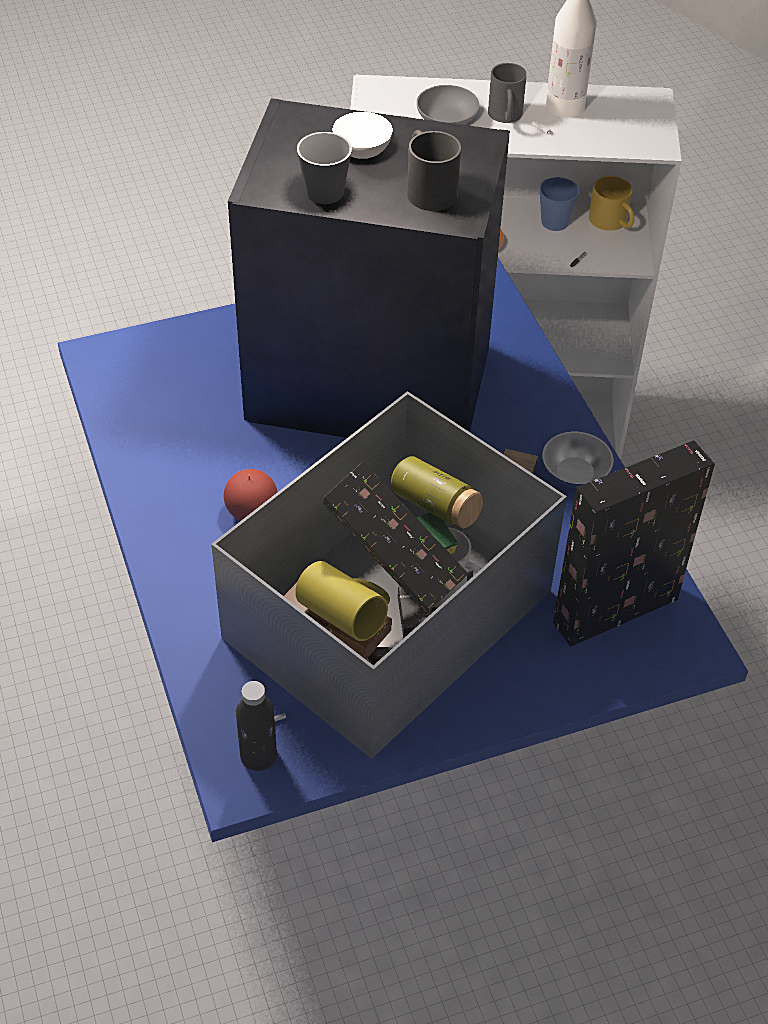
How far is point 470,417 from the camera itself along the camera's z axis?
2491mm

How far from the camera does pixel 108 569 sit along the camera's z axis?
331.3 centimetres

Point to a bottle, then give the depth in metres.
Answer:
(256, 728), 2.036 metres

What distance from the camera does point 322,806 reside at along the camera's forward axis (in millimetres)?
2108

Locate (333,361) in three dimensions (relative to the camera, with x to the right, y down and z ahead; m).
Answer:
(-0.079, -0.234, 2.396)

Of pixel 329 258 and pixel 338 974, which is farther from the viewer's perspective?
pixel 338 974

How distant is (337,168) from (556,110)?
3.106 feet

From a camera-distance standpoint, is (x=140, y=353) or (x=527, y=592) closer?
(x=527, y=592)

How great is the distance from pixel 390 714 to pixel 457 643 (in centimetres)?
14.0

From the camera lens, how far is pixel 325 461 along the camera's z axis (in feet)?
7.227

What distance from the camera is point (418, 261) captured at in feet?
7.245

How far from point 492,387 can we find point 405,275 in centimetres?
42.2

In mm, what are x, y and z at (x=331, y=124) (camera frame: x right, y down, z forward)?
(-79, -584, 2321)

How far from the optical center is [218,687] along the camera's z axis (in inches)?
86.82

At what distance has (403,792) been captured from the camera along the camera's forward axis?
297.6cm

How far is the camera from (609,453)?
246.4cm

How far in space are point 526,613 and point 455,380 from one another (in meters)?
0.377

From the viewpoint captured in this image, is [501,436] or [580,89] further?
[580,89]
